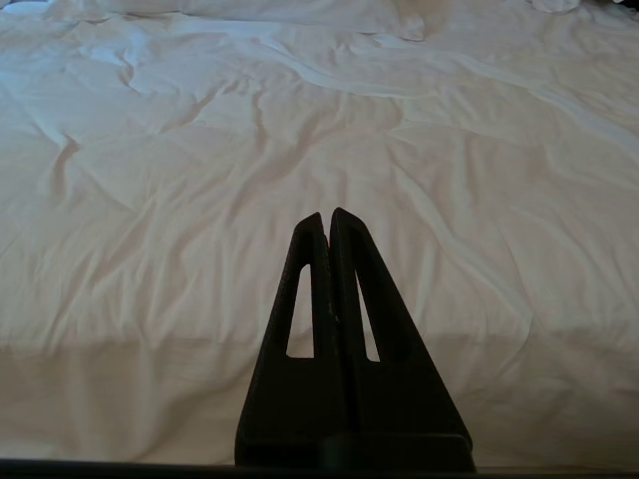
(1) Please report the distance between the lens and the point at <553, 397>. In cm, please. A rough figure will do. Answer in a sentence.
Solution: The camera is separated from the point at <553, 397> by 42 cm.
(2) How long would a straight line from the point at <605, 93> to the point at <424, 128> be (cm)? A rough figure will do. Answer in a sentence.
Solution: distance from the point at <605, 93> to the point at <424, 128> is roughly 31 cm
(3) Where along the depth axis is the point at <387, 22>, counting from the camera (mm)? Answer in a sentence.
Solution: The z-distance from the camera to the point at <387, 22> is 889 mm.
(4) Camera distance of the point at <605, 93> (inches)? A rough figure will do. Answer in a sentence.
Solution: Seen from the camera, the point at <605, 93> lies at a depth of 27 in.
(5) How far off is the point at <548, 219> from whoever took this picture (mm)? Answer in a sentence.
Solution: The distance from the camera to the point at <548, 219> is 453 mm.
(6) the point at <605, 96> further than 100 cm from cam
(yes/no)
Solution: no
